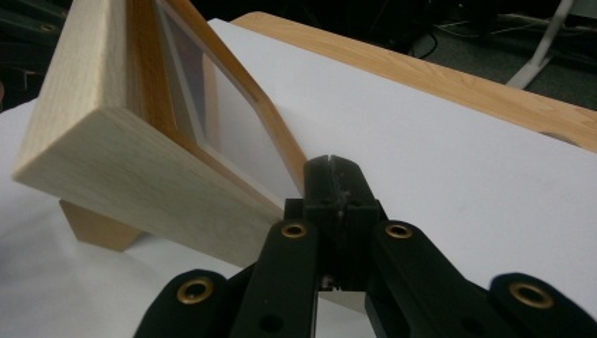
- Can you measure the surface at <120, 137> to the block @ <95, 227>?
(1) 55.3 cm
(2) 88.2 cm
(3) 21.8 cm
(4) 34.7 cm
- 3
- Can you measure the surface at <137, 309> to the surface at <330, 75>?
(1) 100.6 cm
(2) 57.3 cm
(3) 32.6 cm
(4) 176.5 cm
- 3
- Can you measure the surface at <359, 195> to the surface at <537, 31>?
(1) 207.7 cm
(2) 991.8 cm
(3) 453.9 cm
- 1
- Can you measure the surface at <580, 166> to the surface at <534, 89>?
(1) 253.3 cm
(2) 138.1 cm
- 2
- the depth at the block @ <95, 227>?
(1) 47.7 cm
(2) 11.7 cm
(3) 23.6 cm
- 3
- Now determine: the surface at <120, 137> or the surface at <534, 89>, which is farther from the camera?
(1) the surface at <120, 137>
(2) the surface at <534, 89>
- 2
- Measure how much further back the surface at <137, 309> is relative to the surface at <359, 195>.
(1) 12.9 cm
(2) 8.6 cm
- 1
